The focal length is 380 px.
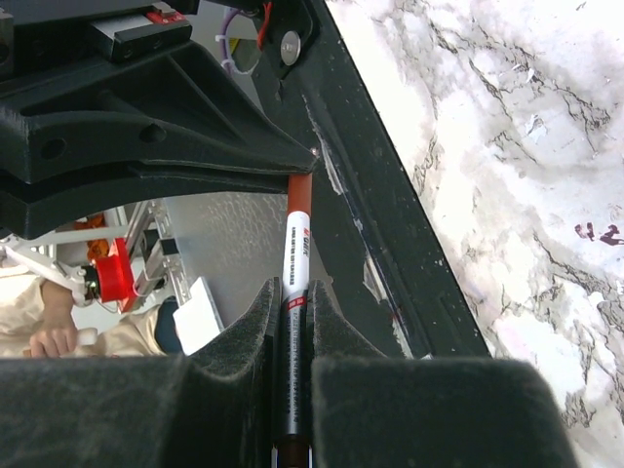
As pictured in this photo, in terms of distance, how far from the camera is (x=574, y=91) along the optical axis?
0.192 meters

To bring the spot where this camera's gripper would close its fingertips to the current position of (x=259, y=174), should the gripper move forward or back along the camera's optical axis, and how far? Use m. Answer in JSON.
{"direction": "forward", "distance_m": 0.029}

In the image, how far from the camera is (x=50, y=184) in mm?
125

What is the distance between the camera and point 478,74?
0.750 feet

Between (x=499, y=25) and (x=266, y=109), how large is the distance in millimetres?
248

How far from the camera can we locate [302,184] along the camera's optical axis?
182mm

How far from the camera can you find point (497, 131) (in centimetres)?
22.4

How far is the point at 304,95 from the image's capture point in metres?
0.356

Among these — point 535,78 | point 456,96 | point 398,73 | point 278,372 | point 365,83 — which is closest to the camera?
point 278,372

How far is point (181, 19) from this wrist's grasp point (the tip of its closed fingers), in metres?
0.127

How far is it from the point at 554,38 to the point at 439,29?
0.072m

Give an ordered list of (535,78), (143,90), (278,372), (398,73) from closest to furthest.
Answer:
(278,372) → (143,90) → (535,78) → (398,73)

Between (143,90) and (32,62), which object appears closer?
(32,62)

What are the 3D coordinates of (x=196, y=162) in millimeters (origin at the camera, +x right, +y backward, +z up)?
(-48, -154, 30)

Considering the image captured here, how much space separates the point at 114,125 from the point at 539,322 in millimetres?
235

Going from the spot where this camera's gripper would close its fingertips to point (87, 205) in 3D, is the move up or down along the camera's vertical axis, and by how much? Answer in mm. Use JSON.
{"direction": "up", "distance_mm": 31}

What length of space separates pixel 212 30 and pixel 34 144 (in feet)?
1.451

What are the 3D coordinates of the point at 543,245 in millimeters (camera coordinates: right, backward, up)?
(129, -213, -5)

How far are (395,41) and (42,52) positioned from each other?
8.82 inches

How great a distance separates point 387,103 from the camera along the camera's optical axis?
285 millimetres

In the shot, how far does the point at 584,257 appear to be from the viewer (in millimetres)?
198

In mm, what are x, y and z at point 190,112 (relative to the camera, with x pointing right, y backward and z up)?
(-54, -164, 54)

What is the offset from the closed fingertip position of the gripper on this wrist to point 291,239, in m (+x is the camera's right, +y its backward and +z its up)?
(-0.004, -0.007, 0.018)

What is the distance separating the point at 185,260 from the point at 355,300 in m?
0.425

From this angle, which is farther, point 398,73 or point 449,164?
point 398,73

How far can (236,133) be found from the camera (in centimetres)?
16.8

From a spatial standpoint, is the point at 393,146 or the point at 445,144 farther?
the point at 393,146
